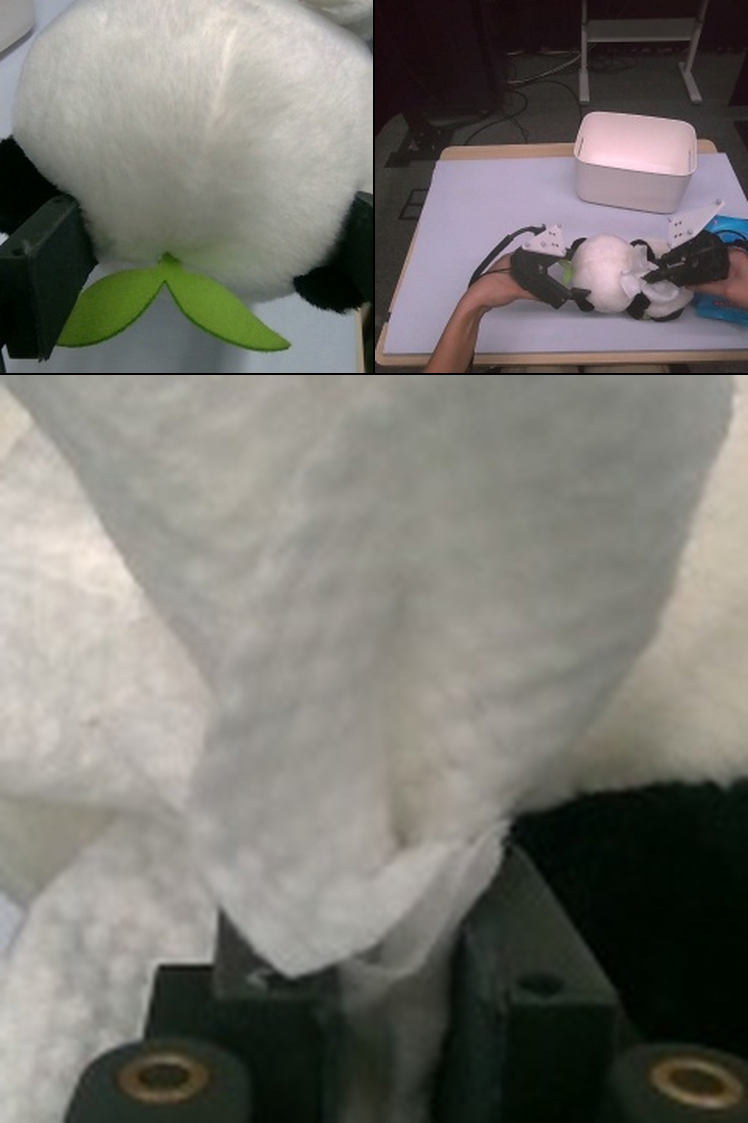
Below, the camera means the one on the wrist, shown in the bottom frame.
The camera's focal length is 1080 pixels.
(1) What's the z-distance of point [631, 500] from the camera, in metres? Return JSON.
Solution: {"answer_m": 0.076}
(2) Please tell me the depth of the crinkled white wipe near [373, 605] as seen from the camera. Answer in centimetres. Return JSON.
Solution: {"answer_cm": 7.7}
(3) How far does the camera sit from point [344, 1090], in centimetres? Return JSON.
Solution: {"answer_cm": 8.7}
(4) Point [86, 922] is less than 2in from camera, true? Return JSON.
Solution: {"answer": false}
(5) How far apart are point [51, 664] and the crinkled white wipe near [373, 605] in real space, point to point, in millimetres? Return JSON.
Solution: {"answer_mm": 35}
